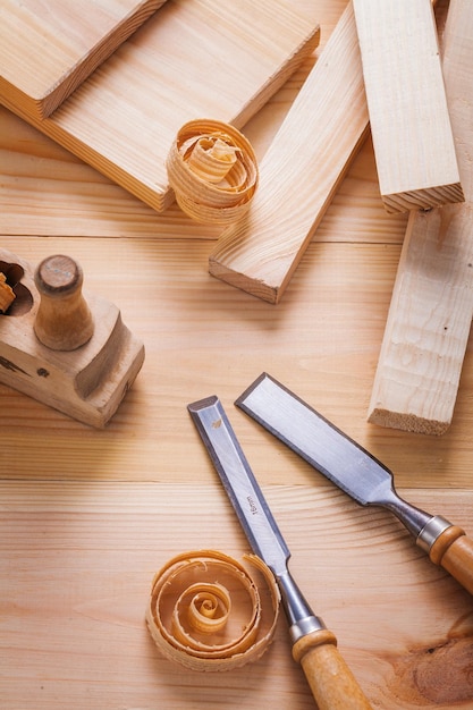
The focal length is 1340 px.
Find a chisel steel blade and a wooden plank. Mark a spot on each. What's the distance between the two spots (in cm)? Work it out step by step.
Chisel steel blade: pixel (241, 484), depth ≈ 76.7 cm
Wooden plank: pixel (300, 171), depth ≈ 83.5 cm
Difference in the image plane ≈ 19.3 cm
Depth difference = 83.5 - 76.7 = 6.8 cm
Total distance = √(difference in the image plane² + depth difference²) = √(19.3² + 6.8²) = 20.5 cm
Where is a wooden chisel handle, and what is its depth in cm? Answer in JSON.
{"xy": [328, 673], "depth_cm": 70.8}
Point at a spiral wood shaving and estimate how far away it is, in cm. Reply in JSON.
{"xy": [212, 610], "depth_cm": 73.7}
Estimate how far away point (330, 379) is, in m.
0.81
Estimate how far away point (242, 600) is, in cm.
75.2
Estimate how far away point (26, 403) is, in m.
0.79
